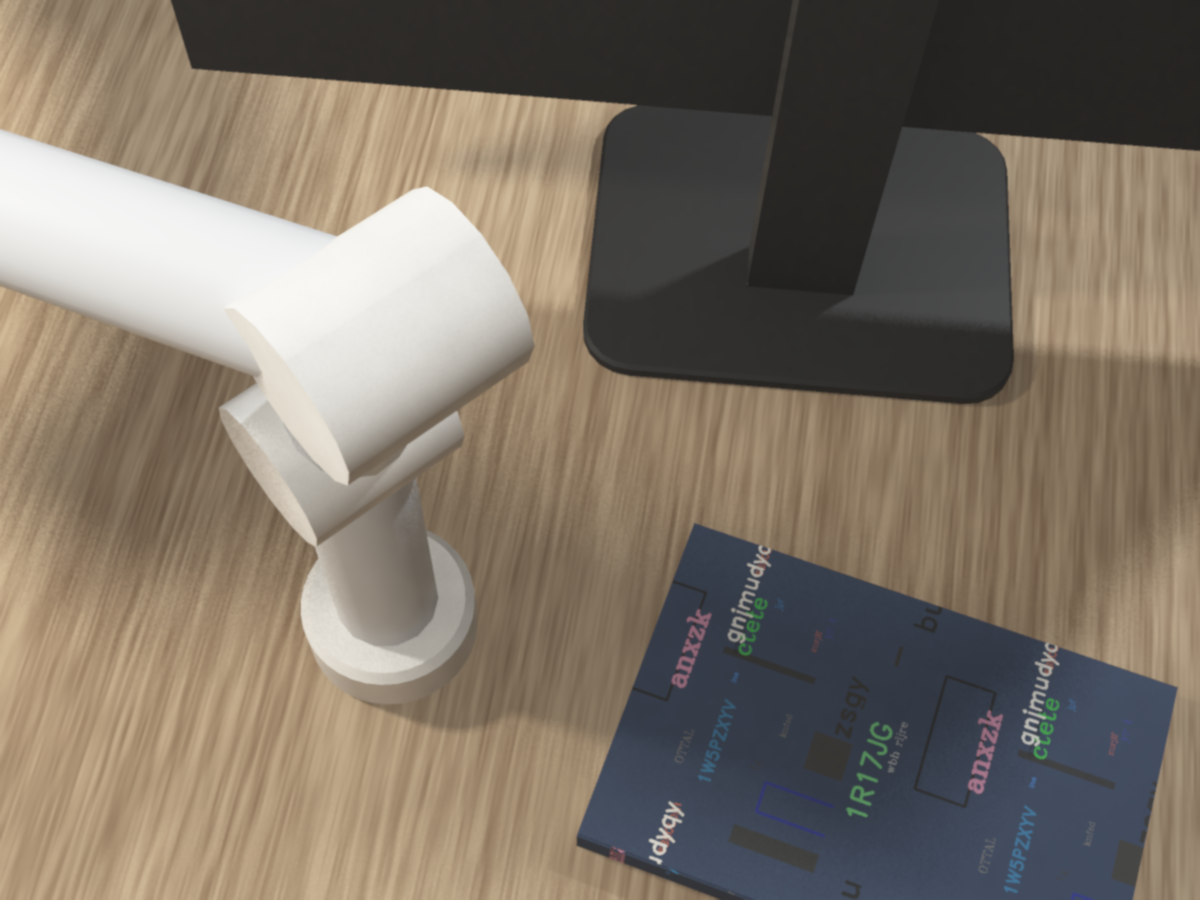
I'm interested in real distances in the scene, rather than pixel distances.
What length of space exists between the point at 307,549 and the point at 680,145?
0.982 feet

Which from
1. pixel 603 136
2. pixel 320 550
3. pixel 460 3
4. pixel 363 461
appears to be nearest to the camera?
pixel 363 461

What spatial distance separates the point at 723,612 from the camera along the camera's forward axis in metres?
0.747

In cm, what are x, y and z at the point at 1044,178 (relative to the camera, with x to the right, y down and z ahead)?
(24.3, -14.8, 88.6)

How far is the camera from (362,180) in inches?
34.53

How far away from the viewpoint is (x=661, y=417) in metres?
0.814

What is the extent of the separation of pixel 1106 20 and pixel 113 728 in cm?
53.4

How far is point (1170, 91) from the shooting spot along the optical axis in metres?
0.719

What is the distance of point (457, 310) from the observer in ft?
1.441

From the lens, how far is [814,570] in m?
0.757

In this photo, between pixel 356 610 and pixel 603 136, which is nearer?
pixel 356 610

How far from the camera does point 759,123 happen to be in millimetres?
887

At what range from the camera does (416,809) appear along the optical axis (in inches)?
28.36

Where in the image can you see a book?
(870, 746)

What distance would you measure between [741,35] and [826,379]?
18.6 cm

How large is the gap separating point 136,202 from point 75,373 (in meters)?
0.377

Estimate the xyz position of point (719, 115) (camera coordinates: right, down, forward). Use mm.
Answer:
(66, -184, 889)

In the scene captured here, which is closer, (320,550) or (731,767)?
(320,550)
